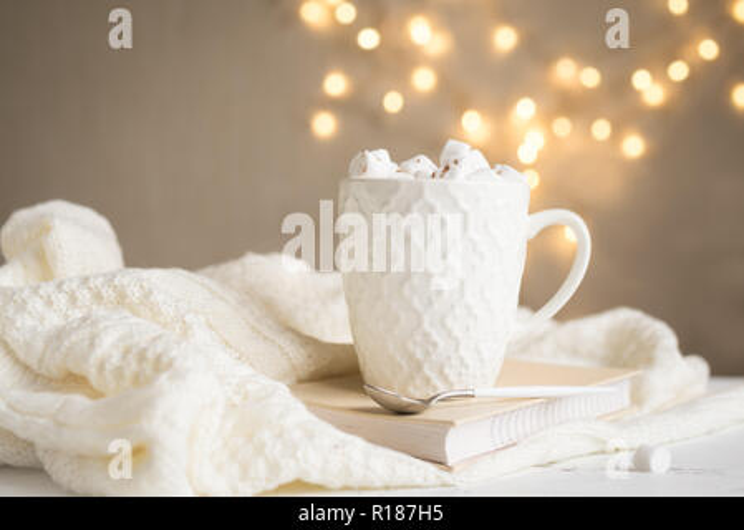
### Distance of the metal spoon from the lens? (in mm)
It's 655 millimetres away.

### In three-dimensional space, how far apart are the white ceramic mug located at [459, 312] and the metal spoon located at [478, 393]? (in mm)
They're about 44 millimetres apart.

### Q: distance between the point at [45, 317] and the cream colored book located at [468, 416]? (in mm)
Approximately 234 millimetres.

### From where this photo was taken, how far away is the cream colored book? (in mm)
The depth is 622 millimetres.

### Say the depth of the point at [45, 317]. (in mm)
670 millimetres, roughly.

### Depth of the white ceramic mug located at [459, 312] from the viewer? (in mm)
Around 660 millimetres.

